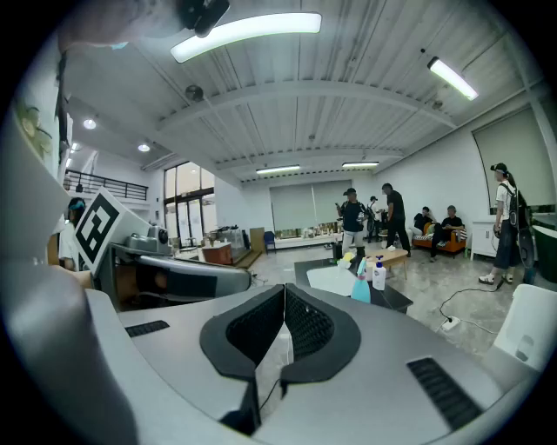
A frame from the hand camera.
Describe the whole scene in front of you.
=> A fisheye view looks past a gripper with dark, textured jaws into a large white room with a high, ribbed ceiling and long lights. Several people are standing or sitting toward the back and right, and a dark table with bottles on it stands ahead. A white panel with a black-and-white square marker is on the left, and the floor is grey.
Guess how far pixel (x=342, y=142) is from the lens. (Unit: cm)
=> 281 cm
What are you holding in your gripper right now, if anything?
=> Nothing.
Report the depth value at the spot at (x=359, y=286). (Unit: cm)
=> 44 cm
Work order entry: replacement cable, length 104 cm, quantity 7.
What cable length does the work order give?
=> The work order gives a cable length of 104 cm.
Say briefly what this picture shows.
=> It shows a wide fisheye view from a gripper of a bright, high-ceilinged room with several people and a table with bottles on it.
